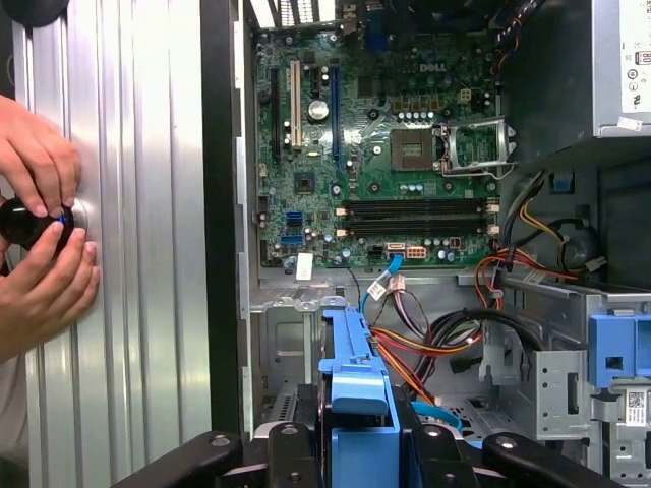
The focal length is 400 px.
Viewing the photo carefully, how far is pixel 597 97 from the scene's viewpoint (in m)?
0.264

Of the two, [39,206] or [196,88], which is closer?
[39,206]

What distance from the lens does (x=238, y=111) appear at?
263mm

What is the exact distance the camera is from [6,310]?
0.383 metres

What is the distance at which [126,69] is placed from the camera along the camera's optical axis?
430 millimetres

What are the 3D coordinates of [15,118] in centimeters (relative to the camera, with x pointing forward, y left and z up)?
(39.5, 30.8, 13.0)

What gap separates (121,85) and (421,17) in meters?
0.317

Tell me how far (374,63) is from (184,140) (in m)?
0.215

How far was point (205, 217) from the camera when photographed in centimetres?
25.9

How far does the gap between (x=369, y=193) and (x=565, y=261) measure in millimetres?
214

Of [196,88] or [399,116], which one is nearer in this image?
[399,116]

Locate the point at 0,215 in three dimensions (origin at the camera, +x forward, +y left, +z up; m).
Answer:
(0.390, 0.319, 0.034)

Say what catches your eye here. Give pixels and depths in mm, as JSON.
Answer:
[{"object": "small black knob", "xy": [21, 222], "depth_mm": 391}]

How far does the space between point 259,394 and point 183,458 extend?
313 mm

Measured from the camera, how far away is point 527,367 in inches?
13.60

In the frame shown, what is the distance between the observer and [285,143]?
40.8 centimetres

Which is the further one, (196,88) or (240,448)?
(196,88)

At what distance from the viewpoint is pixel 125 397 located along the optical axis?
44.0cm
